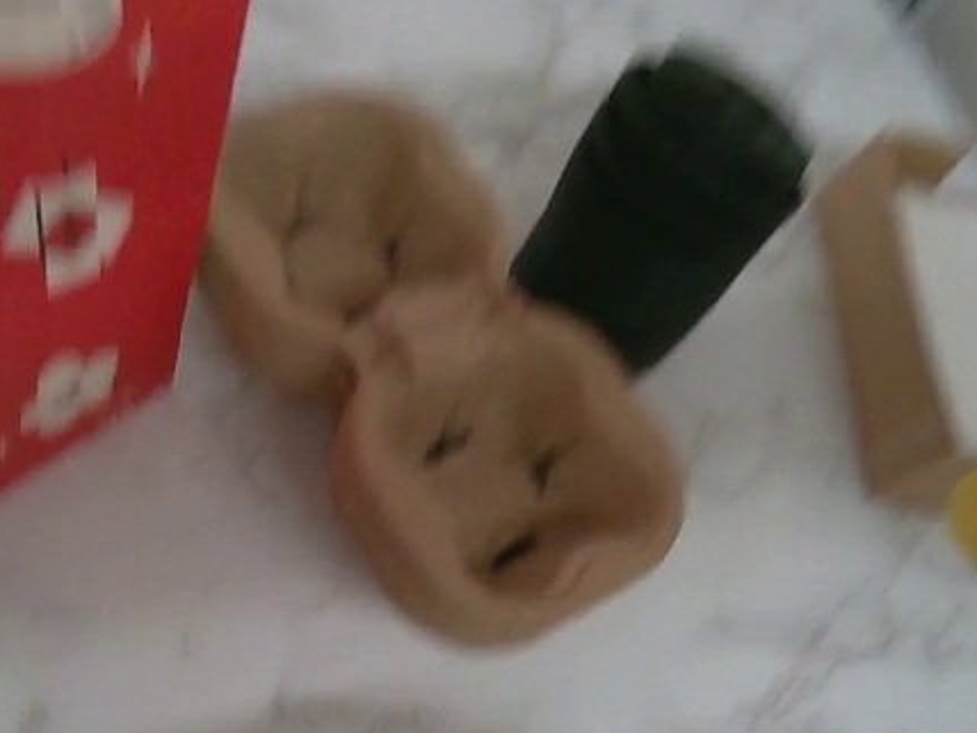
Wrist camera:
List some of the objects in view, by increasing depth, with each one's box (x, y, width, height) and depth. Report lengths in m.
stack of cups: [514, 46, 296, 326]; 0.336 m
cardboard cup carrier: [201, 91, 484, 555]; 0.340 m

